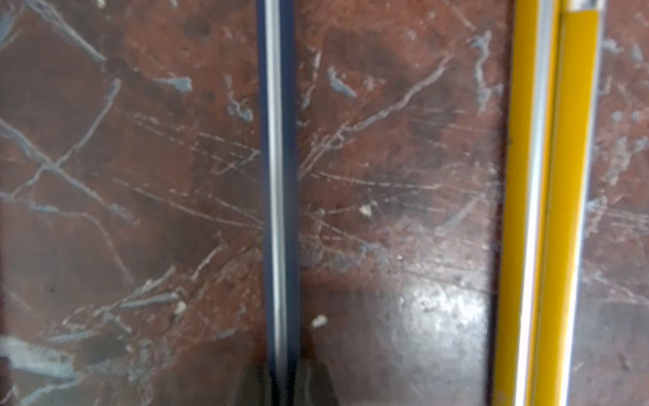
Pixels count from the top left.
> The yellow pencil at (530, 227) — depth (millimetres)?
I'd estimate 91 mm.
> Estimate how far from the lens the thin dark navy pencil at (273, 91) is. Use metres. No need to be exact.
Roughly 0.08 m from the viewpoint.
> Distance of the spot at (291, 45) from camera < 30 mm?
no
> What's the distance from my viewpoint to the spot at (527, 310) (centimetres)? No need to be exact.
The camera is 10 cm from the spot at (527, 310).
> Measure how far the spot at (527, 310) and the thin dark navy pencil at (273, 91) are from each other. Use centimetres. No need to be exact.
roughly 7 cm
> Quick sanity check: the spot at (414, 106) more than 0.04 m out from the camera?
yes
